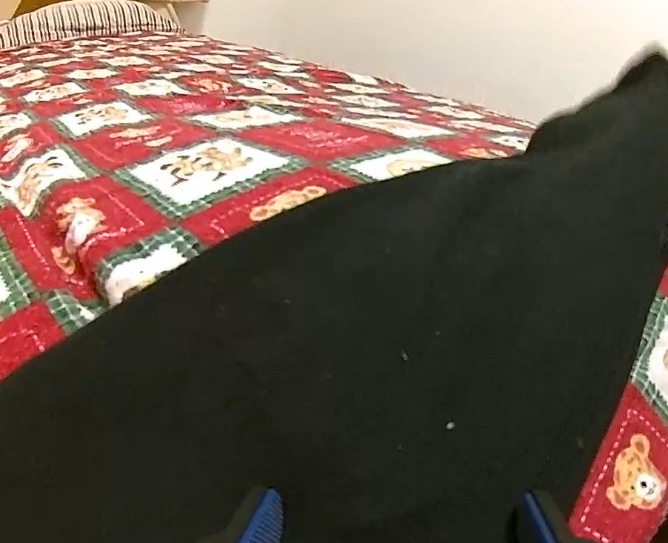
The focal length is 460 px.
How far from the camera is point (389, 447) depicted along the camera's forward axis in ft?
0.393

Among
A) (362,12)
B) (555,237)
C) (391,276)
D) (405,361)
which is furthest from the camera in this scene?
(362,12)

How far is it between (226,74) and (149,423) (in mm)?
617

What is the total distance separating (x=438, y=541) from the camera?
99 millimetres

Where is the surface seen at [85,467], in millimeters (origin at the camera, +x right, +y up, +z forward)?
(-69, -47, 100)

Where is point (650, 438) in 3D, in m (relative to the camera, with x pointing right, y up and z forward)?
(0.138, -0.067, 0.152)

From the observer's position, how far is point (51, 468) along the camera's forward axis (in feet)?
0.320

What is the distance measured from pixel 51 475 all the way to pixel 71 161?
0.256 m

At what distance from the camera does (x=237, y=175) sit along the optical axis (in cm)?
25.2

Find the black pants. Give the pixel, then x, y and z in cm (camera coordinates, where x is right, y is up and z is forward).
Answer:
(337, 333), at (0.1, -2.0, 14.6)

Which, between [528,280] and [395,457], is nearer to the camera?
[395,457]

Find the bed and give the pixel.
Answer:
(4, 185)

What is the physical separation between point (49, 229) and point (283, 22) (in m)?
2.061

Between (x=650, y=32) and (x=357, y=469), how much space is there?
1540 mm

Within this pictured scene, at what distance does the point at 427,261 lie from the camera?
17.2 centimetres

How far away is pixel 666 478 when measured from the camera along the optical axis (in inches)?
5.35

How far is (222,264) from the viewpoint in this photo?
0.160 meters

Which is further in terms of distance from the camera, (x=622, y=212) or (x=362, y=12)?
(x=362, y=12)

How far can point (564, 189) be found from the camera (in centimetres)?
20.9
